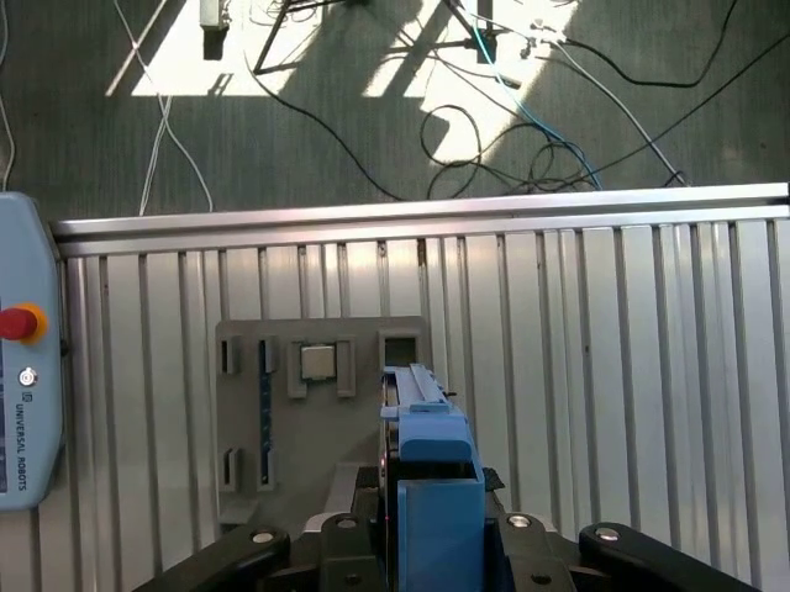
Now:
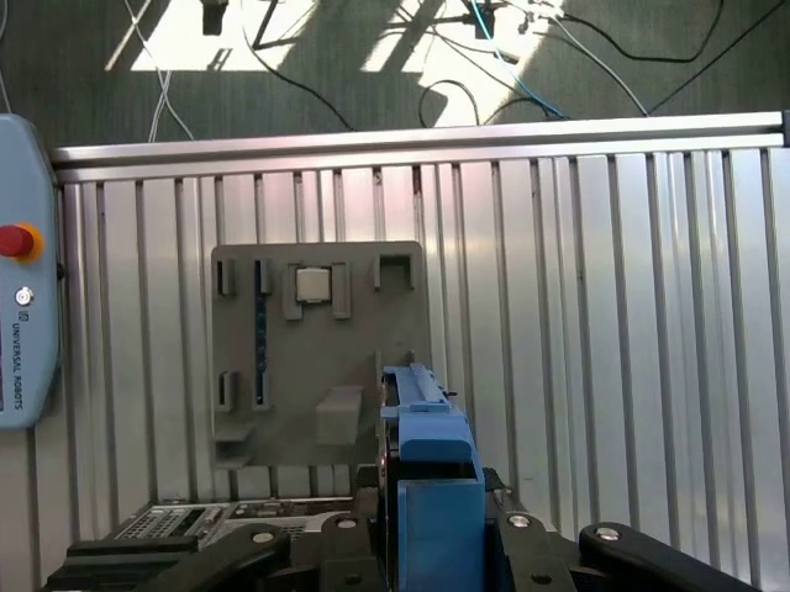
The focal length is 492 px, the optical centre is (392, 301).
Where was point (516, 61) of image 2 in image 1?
[518, 85]
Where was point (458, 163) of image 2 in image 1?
[463, 236]
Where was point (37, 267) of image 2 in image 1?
[41, 347]
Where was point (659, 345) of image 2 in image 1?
[665, 419]
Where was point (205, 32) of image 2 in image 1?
[206, 57]
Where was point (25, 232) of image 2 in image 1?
[28, 314]
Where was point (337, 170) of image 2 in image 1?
[341, 243]
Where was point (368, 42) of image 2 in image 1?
[369, 67]
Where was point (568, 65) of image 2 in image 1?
[570, 90]
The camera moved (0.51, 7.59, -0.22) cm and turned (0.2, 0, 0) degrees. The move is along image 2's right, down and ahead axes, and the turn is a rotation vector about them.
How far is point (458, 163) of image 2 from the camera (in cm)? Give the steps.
Match in image 1: (463, 236)
Lens distortion: small
Without the rotation = (463, 236) rotated by (-0.2, 0, 0) degrees = (463, 238)
Disparity in y = 238 - 163 = 75 px
Pixels from centre = 238 - 301 = -63 px
Depth = (focal length * move down - pixels from centre * move ahead) / disparity = (492 * 7.59 - (-63) * (-0.22)) / 75 = (3734.28 - 13.86) / 75 = 3720.42 / 75 = 49.6 cm
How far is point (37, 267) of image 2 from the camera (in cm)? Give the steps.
Match in image 1: (41, 347)
Lens distortion: small
Without the rotation = (41, 347) rotated by (-0.2, 0, 0) degrees = (41, 349)
Disparity in y = 349 - 267 = 82 px
Pixels from centre = 349 - 301 = 48 px
Depth = (focal length * move down - pixels from centre * move ahead) / disparity = (492 * 7.59 - 48 * (-0.22)) / 82 = (3734.28 - (-10.56)) / 82 = 3744.84 / 82 = 45.7 cm
